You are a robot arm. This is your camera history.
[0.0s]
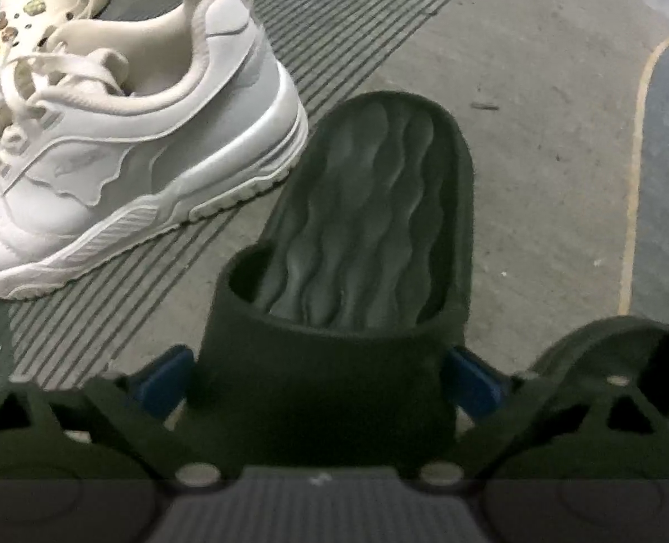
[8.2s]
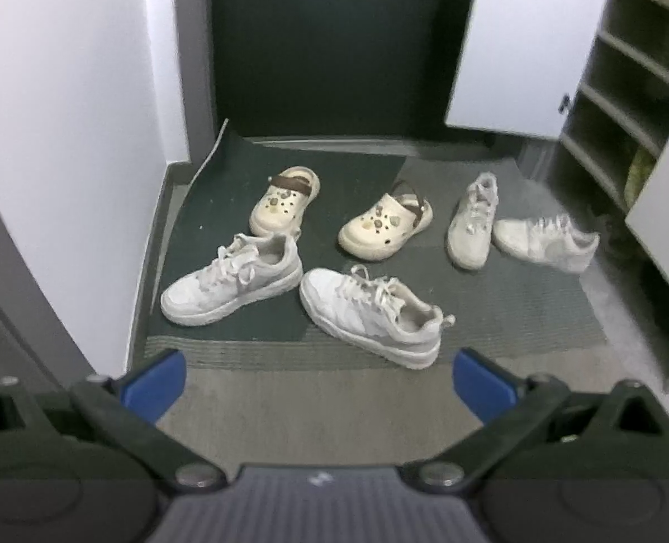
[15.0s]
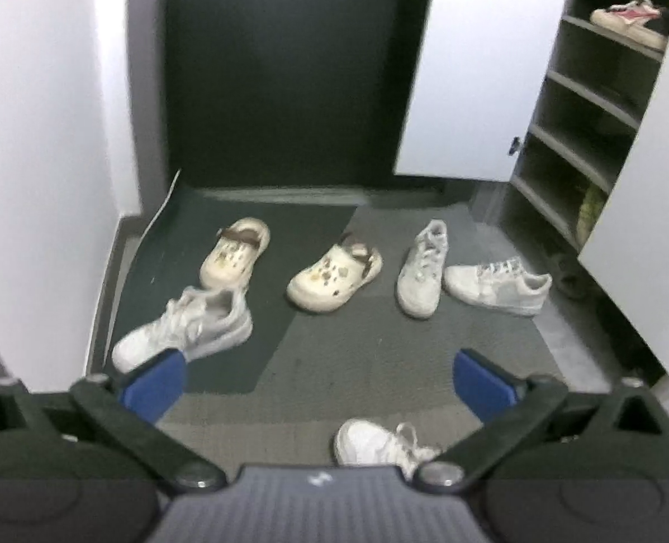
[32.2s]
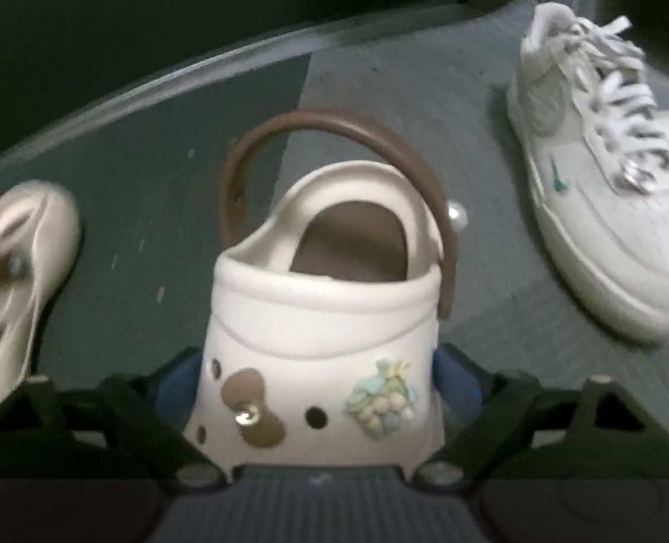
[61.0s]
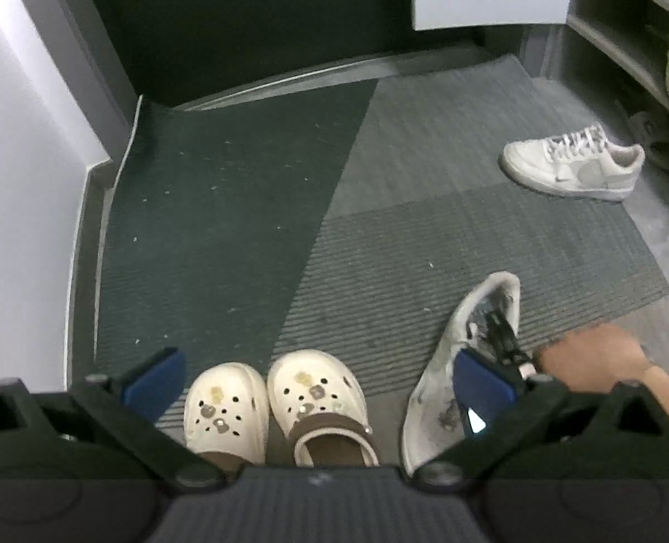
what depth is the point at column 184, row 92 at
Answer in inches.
34.6 inches
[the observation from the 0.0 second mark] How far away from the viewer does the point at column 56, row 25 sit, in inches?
10.7 inches
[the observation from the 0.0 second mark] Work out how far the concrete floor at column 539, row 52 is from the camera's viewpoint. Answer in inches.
10.3 inches
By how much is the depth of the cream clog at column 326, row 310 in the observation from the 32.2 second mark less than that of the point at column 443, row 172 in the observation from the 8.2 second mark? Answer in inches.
40.9 inches
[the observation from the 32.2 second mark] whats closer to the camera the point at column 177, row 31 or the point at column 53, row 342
The point at column 53, row 342
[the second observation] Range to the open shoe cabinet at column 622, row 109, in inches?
32.2 inches
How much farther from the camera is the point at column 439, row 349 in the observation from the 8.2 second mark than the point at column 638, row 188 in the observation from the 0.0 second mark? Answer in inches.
21.2 inches
